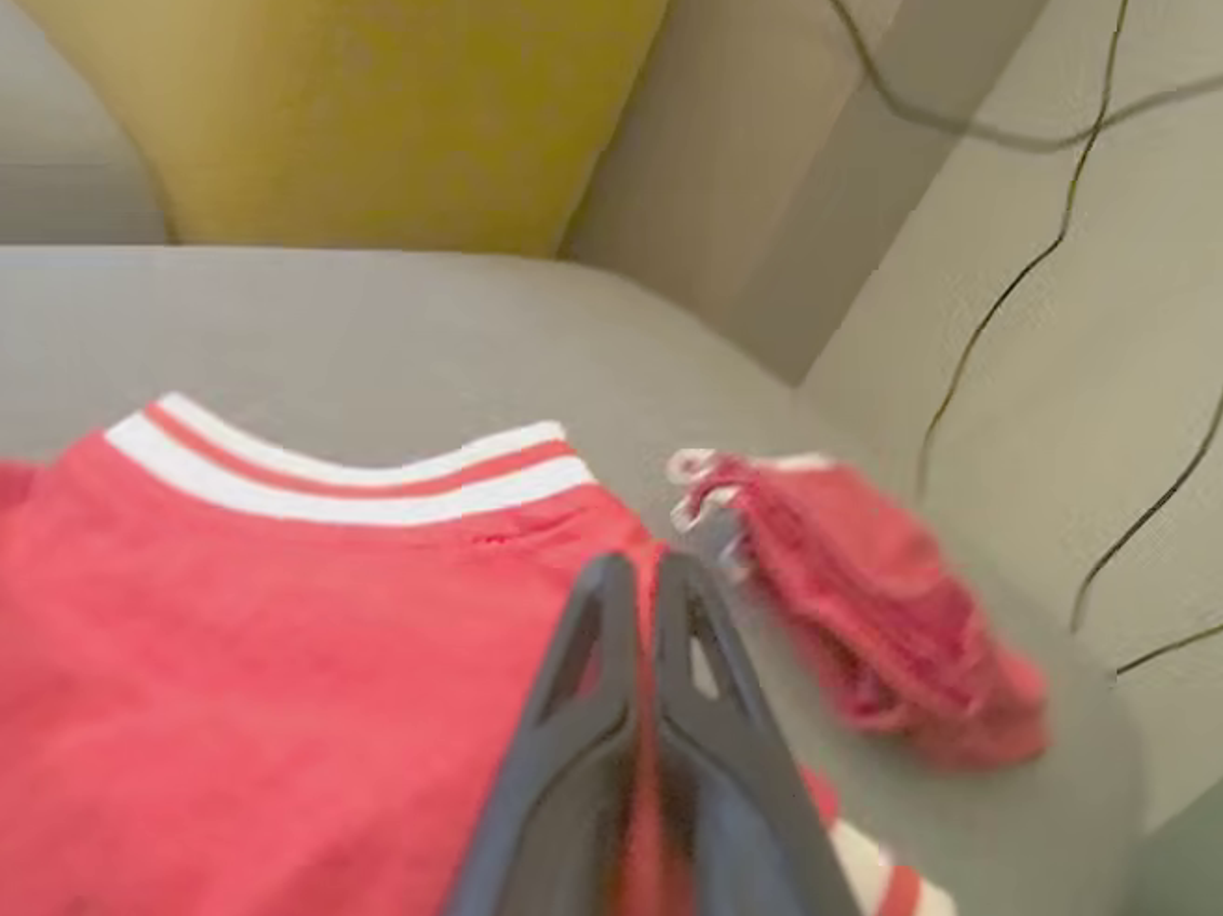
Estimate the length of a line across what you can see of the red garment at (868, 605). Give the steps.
Physical size ≈ 16.3 cm
Edges: (744, 456), (1000, 764)
Size in the image = √((1000 − 744)² + (764 − 456)²) = 400 px
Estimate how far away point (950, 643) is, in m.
0.312
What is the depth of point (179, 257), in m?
0.407
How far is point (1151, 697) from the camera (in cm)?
84.4
